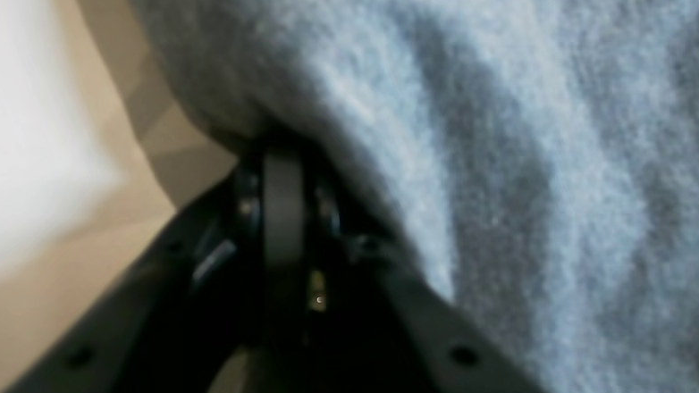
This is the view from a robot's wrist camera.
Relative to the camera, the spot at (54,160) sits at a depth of 9.7 centimetres.
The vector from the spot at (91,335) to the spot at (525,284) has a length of 10.2 centimetres.
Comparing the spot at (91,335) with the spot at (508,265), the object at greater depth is the spot at (508,265).
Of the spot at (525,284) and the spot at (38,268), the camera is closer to the spot at (38,268).
